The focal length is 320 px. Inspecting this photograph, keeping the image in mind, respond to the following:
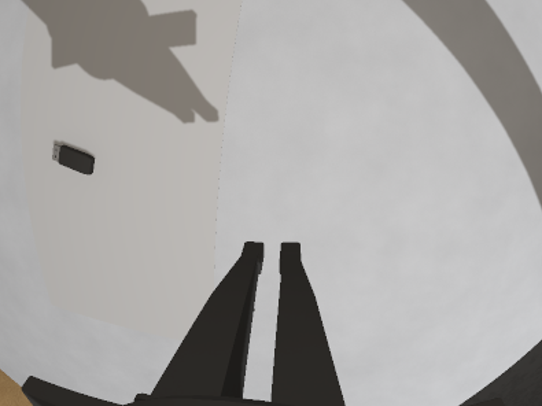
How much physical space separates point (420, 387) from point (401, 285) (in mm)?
182

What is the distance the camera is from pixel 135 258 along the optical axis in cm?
27.2

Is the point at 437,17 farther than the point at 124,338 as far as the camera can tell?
No

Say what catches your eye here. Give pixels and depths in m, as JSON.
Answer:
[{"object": "plug", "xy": [73, 159], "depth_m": 0.234}]

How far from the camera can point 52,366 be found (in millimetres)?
359

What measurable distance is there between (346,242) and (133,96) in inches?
8.10

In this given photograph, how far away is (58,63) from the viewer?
0.212m

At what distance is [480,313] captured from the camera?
27.9cm

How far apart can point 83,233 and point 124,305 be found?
84 mm

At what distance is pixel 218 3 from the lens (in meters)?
0.194

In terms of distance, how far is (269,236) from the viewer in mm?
257

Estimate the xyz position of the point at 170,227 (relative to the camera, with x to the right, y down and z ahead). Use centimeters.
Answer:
(-8.4, 2.0, 25.8)

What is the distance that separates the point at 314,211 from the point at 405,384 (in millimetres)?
263

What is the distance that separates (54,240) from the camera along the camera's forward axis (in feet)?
0.898

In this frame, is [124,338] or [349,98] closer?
[349,98]

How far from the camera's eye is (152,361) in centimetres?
32.5

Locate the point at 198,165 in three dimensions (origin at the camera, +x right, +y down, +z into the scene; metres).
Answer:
(-0.056, -0.029, 0.238)
